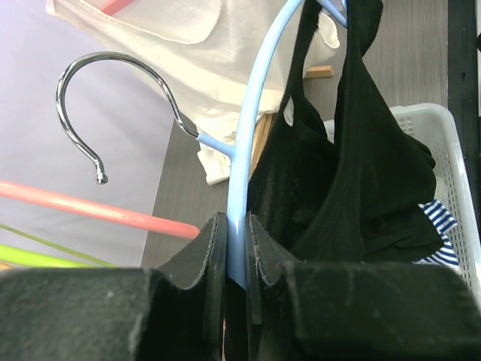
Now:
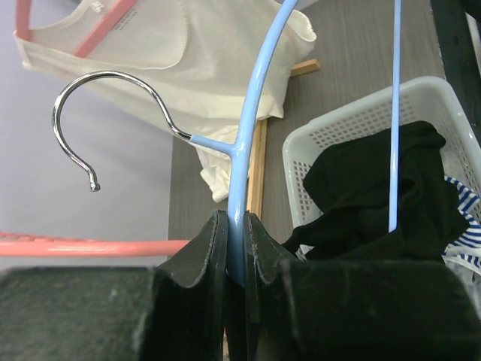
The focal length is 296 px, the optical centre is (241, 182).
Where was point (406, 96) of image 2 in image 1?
[409, 118]
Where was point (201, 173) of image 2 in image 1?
[198, 154]
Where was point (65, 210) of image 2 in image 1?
[58, 163]
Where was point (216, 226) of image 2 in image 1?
on the gripper
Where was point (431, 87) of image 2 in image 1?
[434, 114]
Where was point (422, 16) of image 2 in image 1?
[437, 46]
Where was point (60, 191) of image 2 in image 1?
[57, 143]
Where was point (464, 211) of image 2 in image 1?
[441, 232]
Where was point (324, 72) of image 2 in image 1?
[336, 80]
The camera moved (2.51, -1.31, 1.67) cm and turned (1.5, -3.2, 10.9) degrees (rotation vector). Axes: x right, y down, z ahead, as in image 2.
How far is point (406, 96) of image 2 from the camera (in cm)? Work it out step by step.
Same point in image 1: (409, 118)
Lens distortion: small
With the camera's turn undone = (409, 118) rotated by (-1.5, 3.2, -10.9) degrees = (415, 91)
Disparity in x = 415 - 406 = 9 px, too small to triangulate
Depth ~ 43.7 cm
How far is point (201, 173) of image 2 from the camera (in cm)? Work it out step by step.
Same point in image 1: (198, 154)
Lens distortion: small
With the camera's turn undone = (198, 154) rotated by (-1.5, 3.2, -10.9) degrees = (211, 169)
Disparity in x = 211 - 201 = 10 px
Pixels from centre = 211 - 241 = -30 px
Depth = (focal length * move right - pixels from centre * move ahead) / disparity = (296 * 2.51 - (-30) * 1.67) / 10 = (742.96 - (-50.1)) / 10 = 793.06 / 10 = 79.3 cm
